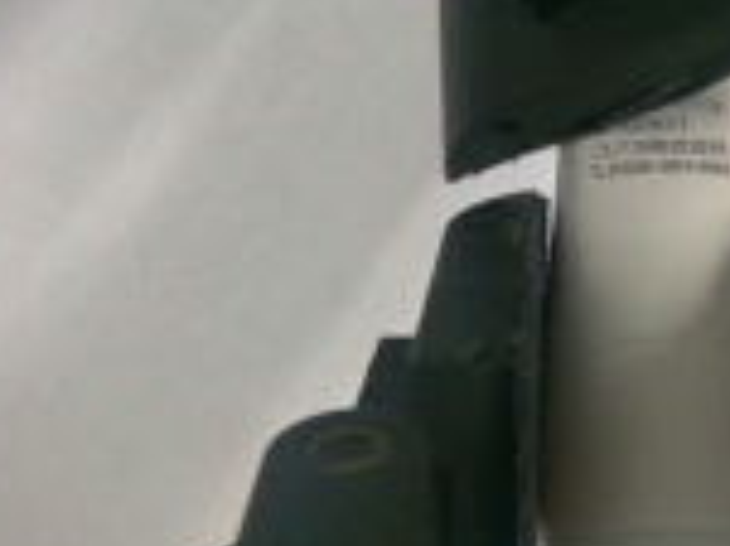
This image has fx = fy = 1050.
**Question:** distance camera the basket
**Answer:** This photo doesn't show any basket.

